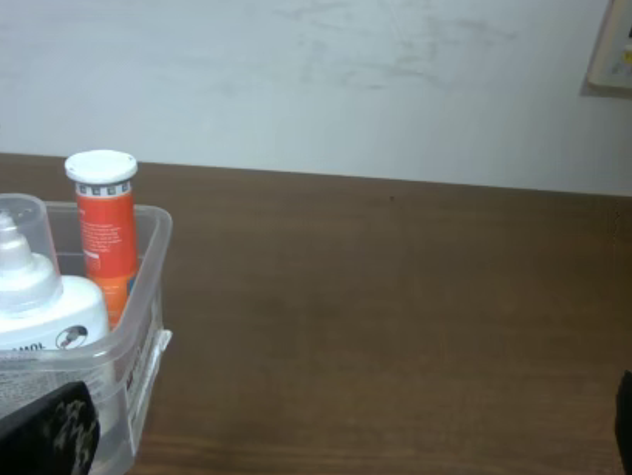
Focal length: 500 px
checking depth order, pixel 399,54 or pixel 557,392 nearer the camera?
Pixel 557,392.
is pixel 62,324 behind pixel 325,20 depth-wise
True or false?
False.
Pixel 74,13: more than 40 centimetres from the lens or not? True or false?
True.
